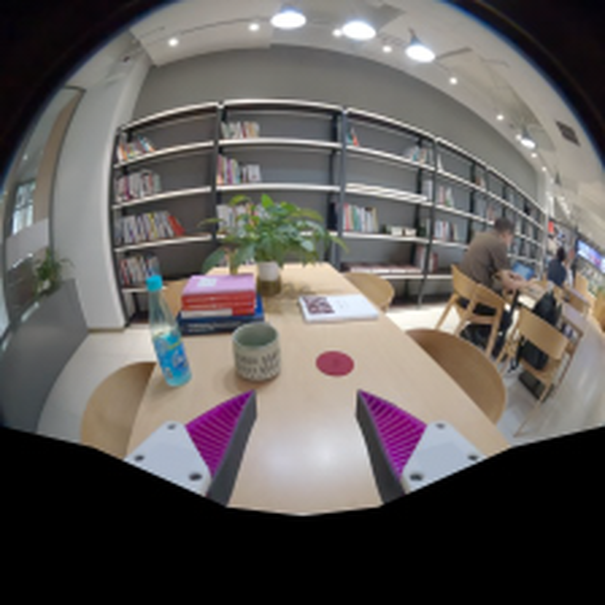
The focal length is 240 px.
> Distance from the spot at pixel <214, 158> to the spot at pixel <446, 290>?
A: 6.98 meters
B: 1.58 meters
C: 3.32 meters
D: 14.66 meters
C
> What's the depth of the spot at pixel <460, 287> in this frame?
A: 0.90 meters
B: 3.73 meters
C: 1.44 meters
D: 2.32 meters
C
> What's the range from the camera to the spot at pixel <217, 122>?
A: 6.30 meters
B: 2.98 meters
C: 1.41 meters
C
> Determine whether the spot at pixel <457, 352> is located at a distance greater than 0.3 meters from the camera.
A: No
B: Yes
B
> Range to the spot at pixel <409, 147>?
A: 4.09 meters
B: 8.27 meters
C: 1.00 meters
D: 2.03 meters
D
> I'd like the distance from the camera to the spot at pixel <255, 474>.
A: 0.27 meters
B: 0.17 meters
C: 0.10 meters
A
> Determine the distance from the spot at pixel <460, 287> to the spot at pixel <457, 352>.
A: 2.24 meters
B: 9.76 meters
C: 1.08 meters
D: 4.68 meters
C
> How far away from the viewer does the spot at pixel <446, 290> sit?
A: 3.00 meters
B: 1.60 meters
A
